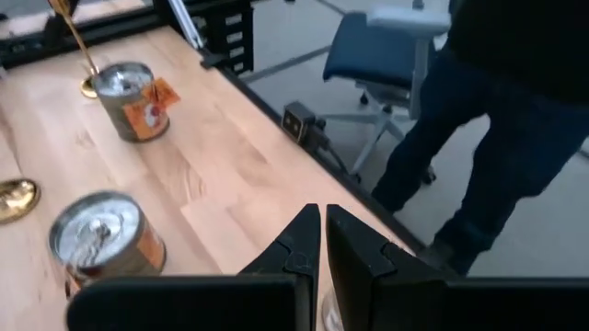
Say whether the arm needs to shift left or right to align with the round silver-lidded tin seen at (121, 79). From what I can see, left.
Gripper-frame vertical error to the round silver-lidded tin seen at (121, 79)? Estimate: 3.3 cm up.
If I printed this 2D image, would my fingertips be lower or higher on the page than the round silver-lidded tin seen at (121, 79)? In the 2D image, the fingertips appear lower than the round silver-lidded tin seen at (121, 79).
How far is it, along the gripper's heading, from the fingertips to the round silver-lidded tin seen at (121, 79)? About 31.6 cm along the axis.
